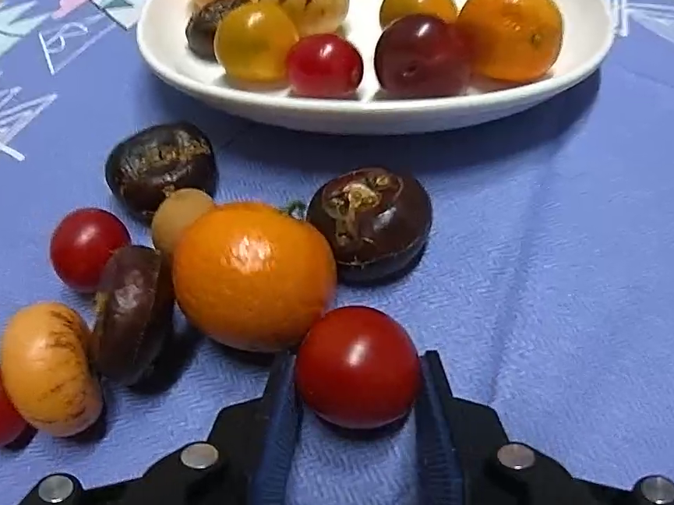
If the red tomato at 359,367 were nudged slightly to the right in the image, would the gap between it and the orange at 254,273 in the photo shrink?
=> No.
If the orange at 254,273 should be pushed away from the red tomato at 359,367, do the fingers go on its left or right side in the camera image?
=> Right.
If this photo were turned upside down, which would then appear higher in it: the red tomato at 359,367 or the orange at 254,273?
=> The red tomato.
